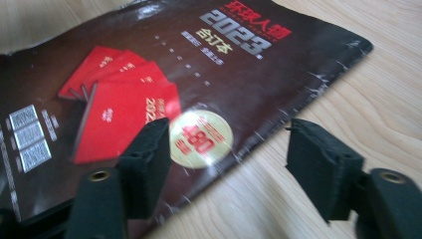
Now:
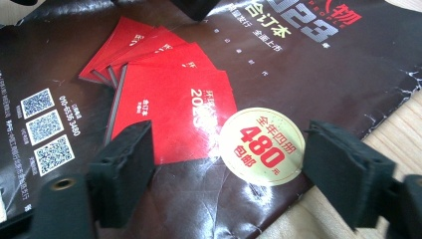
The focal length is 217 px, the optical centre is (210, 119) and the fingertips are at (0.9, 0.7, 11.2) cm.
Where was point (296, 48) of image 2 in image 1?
[235, 61]
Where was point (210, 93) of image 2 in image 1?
[161, 101]
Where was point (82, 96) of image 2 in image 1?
[60, 109]
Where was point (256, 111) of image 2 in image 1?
[196, 112]
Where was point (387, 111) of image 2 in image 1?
[298, 106]
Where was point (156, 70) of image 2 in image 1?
[120, 85]
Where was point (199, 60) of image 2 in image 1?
[155, 75]
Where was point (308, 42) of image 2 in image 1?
[245, 55]
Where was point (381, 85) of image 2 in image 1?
[296, 86]
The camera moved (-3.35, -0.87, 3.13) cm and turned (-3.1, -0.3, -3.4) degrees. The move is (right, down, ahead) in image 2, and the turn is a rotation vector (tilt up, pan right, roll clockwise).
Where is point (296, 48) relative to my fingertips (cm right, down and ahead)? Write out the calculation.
Match in image 1: (235, 61)
Lens distortion: small
With the camera's turn undone = (235, 61) rotated by (3.1, 0.3, 3.4) degrees = (240, 50)
Shift in x = 240 - 296 = -56 px
Pixels from centre = 240 - 210 = 30 px
Depth = (focal length · move right - pixels from centre · move ahead) / shift = (217 · (-3.35) - 30 · 3.13) / (-56) = (-726.95 - 93.9) / (-56) = -820.85 / (-56) = 14.7 cm
Right of the camera = (x - centre x) · depth / focal length = (296 - 210) · 14.7 / 217 = 5.8 cm
Down from the camera = (y - centre y) · depth / focal length = (48 - 119) · 14.7 / 217 = -4.8 cm
Offset = (right, down, depth) - fingertips = (5.8, -4.8, 14.7) - (0.9, 0.7, 11.2) = (4.9, -5.5, 3.5) cm
Between the fingers? no
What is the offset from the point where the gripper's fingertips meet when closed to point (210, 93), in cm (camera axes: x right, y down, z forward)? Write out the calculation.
Match in image 1: (161, 101)
Lens distortion: small
With the camera's turn undone = (161, 101) rotated by (3.1, 0.3, 3.4) degrees = (163, 86)
Shift in x = 163 - 210 = -47 px
Pixels from centre = 163 - 210 = -47 px
Depth = (focal length · move right - pixels from centre · move ahead) / shift = (217 · (-3.35) - (-47) · 3.13) / (-47) = (-726.95 - (-147.11)) / (-47) = -579.84 / (-47) = 12.3 cm
Right of the camera = (x - centre x) · depth / focal length = (210 - 210) · 12.3 / 217 = 0.0 cm
Down from the camera = (y - centre y) · depth / focal length = (93 - 119) · 12.3 / 217 = -1.5 cm
Offset = (right, down, depth) - fingertips = (0.0, -1.5, 12.3) - (0.9, 0.7, 11.2) = (-0.9, -2.2, 1.1) cm
Between the fingers? no
